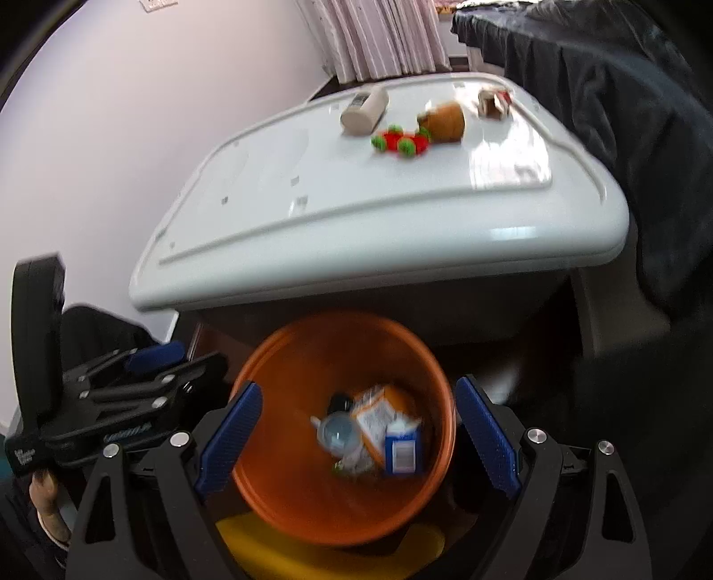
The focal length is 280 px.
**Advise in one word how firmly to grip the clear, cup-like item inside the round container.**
Gently

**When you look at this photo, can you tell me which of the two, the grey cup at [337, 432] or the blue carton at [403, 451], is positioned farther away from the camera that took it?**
the grey cup

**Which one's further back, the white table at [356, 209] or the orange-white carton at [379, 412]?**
The more distant is the orange-white carton.

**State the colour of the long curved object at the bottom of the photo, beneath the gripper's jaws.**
The long curved object is yellow.

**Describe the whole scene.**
A gripper with blue pads is held over an orange bin containing several small items, beside a white table. On the table are a pale cylindrical object, a red and green object, a brown object and another small item. A pale wall and a curtain are in the background, with dark fabric along the right side.

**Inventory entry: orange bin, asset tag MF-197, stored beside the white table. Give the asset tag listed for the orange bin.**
The asset tag listed for the orange bin is MF-197.

